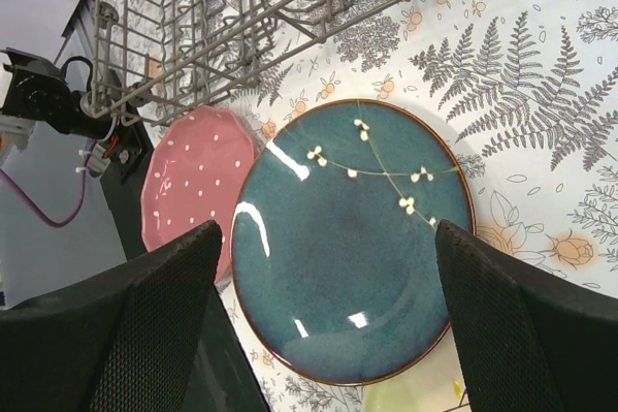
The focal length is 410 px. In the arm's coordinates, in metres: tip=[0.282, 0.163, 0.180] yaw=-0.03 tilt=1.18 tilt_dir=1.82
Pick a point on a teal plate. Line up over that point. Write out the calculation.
Teal plate: at (337, 281)
Where the gripper would land: (465, 248)
Error right in the image ≈ -0.098 m
Error up in the image ≈ -0.024 m
Image right, in the arm's axes = (cos(yaw), sin(yaw)) = (cos(-0.03), sin(-0.03)) = (1.000, -0.030)
Image up, in the arm's axes = (-sin(yaw), cos(yaw)) = (0.030, 1.000)
Move = error right × image right + error up × image up = -0.098 × (1.000, -0.030) + (-0.024) × (0.030, 1.000) = (-0.099, -0.021) m
New position = tip + move = (0.282, 0.163) + (-0.099, -0.021) = (0.183, 0.142) m
Length of the move = √((-0.099)² + (-0.021)²) = 0.101 m
Lined up already (within 0.02 m)? 0.101 ≥ 0.02, so no
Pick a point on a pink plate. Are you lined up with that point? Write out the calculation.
Pink plate: at (202, 159)
Where the gripper would land: (465, 248)
Error right in the image ≈ -0.280 m
Error up in the image ≈ 0.105 m
Image right, in the arm's axes = (cos(yaw), sin(yaw)) = (cos(-0.03), sin(-0.03)) = (1.000, -0.030)
Image up, in the arm's axes = (-sin(yaw), cos(yaw)) = (0.030, 1.000)
Move = error right × image right + error up × image up = -0.280 × (1.000, -0.030) + 0.105 × (0.030, 1.000) = (-0.277, 0.113) m
New position = tip + move = (0.282, 0.163) + (-0.277, 0.113) = (0.005, 0.276) m
Length of the move = √((-0.277)² + 0.113²) = 0.299 m
Lined up (within 0.02 m)? 0.299 ≥ 0.02, so no
